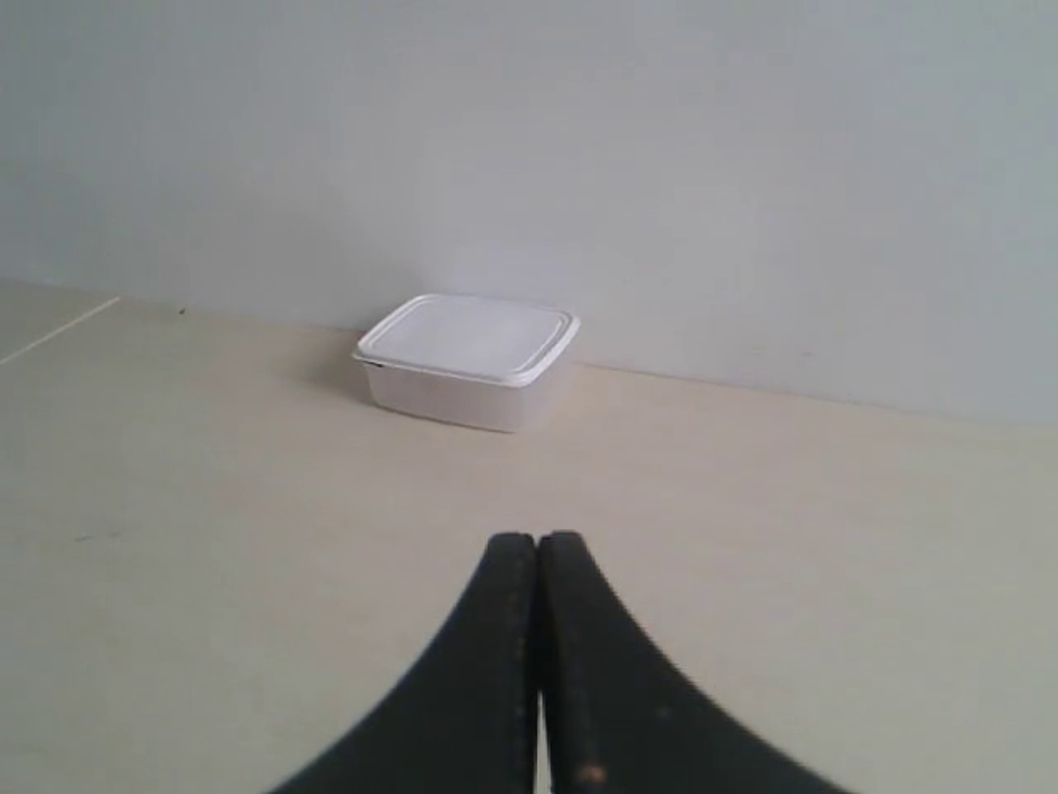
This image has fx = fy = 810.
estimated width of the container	19 cm.
